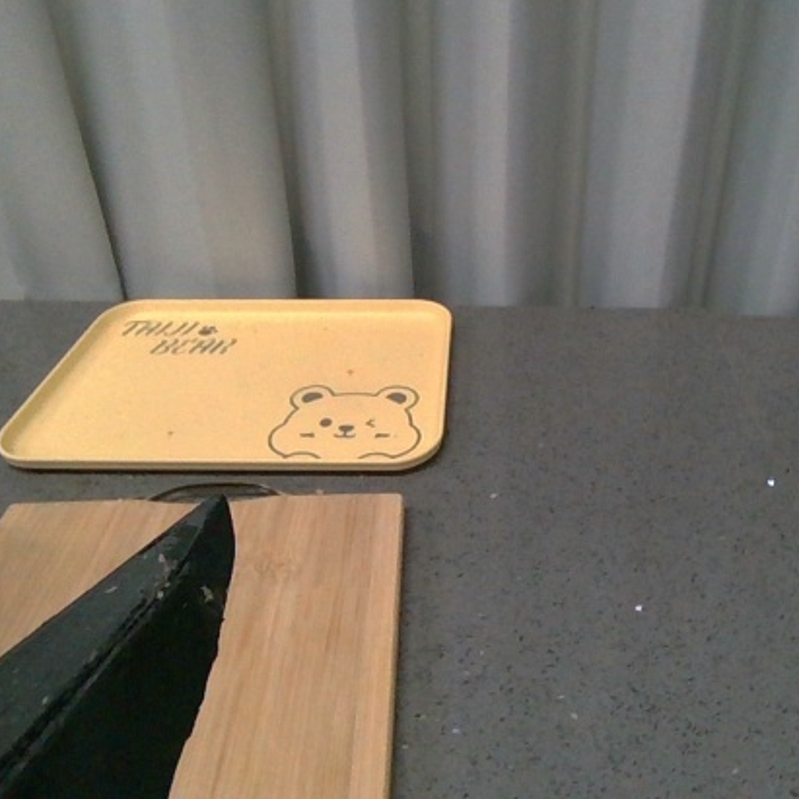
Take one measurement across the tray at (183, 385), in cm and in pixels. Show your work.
Actual span ≈ 31.1 cm
Edge pixels: (41, 384), (446, 384)
Apparent span = 446 - 41 = 405 px
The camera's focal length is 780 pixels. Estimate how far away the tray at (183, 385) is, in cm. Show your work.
Distance = focal length * actual span / apparent span = 780 * 31.1 / 405 = 59.9 cm
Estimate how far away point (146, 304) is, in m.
0.719
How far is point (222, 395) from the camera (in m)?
0.598
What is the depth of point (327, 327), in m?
0.689
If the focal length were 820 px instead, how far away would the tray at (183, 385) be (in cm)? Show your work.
Distance = focal length * actual span / apparent span = 820 * 31.1 / 405 = 63.0 cm
